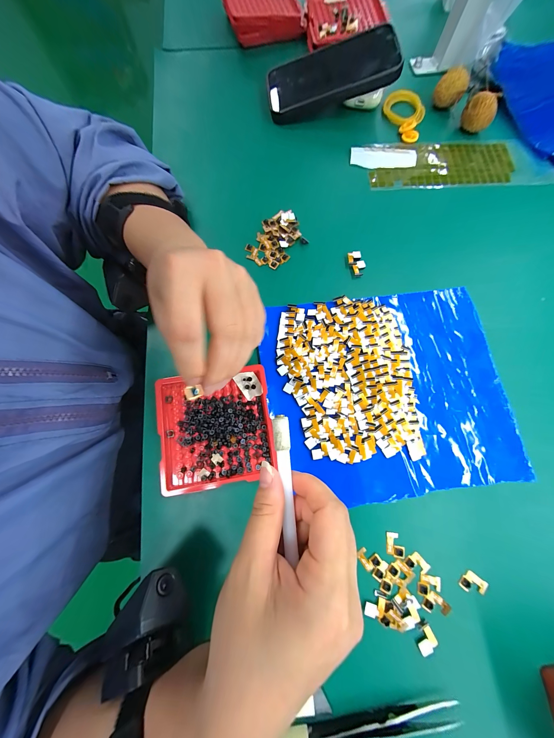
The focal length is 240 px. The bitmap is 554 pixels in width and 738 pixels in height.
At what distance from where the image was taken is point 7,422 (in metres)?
0.168

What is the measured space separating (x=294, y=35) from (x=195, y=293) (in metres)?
0.501

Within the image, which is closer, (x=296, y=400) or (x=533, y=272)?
(x=296, y=400)

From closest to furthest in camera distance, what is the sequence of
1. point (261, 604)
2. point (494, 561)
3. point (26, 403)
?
1. point (261, 604)
2. point (26, 403)
3. point (494, 561)

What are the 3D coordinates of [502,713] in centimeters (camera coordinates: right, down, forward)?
(16.9, 25.9, 18.3)

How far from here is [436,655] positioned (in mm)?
186

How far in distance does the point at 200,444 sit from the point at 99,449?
95 millimetres

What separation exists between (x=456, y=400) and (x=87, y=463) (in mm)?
346

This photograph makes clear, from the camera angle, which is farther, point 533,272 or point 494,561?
point 533,272

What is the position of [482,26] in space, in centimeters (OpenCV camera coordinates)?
(25.8, -43.1, 30.6)

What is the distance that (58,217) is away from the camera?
0.725ft

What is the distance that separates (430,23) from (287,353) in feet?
2.104

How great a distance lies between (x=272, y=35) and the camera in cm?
34.4

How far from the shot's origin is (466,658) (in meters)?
0.188

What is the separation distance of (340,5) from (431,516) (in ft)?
2.134

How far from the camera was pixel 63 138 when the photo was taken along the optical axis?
0.665 ft

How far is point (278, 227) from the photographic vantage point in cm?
27.4

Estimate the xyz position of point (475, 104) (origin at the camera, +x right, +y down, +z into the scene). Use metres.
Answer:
(0.242, -0.322, 0.296)

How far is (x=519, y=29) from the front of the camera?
0.407m

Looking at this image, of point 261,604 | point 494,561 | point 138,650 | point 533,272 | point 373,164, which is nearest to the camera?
point 261,604

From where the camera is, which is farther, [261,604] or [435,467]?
[435,467]

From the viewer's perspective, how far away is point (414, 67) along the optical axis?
13.50 inches

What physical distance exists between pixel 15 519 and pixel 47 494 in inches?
0.81
